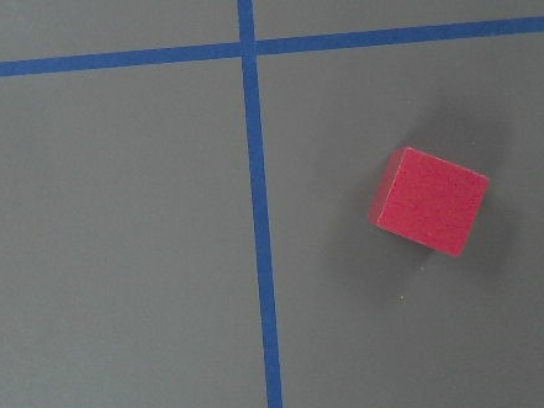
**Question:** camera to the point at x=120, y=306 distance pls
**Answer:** 38.9 cm.

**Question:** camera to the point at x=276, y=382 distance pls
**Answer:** 39.0 cm.

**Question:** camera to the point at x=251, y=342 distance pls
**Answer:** 38.8 cm.

